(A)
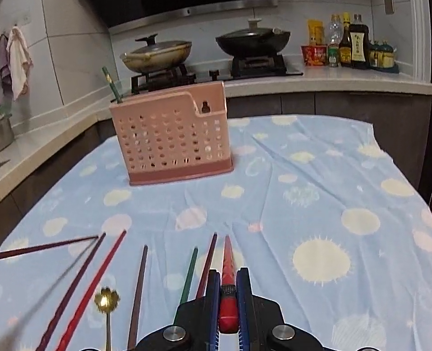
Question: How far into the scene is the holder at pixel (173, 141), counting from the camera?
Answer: about 0.443 m

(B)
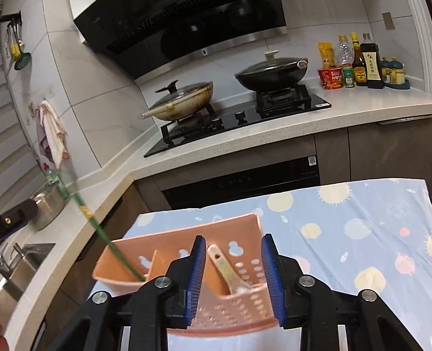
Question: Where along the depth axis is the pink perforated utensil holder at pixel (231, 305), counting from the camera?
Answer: about 0.176 m

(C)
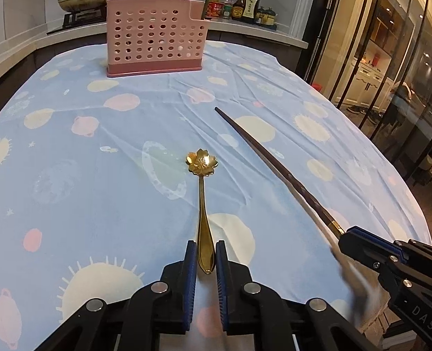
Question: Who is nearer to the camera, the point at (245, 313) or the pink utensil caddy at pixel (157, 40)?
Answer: the point at (245, 313)

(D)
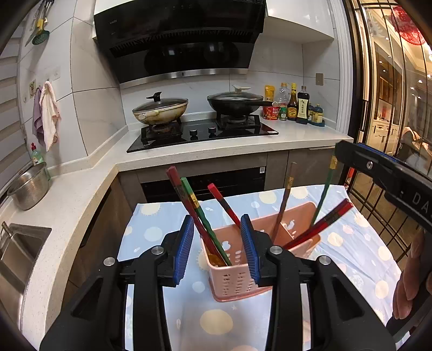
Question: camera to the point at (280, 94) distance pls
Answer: about 1.104 m

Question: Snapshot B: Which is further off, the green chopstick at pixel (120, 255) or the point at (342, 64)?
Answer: the point at (342, 64)

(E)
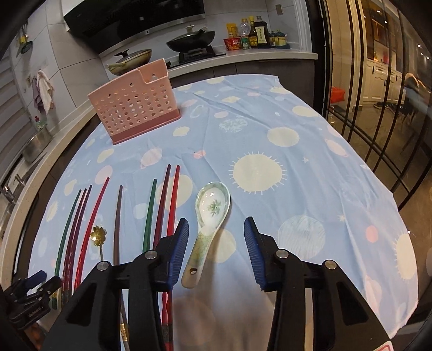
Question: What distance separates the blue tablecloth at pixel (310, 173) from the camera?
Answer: about 0.185 m

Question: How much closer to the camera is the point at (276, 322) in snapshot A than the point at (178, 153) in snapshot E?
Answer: 0.184 m

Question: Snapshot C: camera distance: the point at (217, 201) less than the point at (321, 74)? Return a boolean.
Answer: true

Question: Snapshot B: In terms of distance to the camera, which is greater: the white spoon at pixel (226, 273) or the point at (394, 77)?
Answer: the point at (394, 77)

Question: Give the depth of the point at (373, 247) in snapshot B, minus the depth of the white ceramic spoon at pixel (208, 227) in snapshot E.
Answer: 0.074 m

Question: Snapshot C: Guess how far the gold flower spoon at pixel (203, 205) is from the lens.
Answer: about 0.163 m

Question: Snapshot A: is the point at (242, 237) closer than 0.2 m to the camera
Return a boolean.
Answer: false

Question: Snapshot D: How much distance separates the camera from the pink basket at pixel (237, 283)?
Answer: about 0.194 m

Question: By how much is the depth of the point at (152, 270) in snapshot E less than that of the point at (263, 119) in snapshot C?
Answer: 0.212 m

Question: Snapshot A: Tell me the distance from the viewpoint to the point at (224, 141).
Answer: about 0.453 m

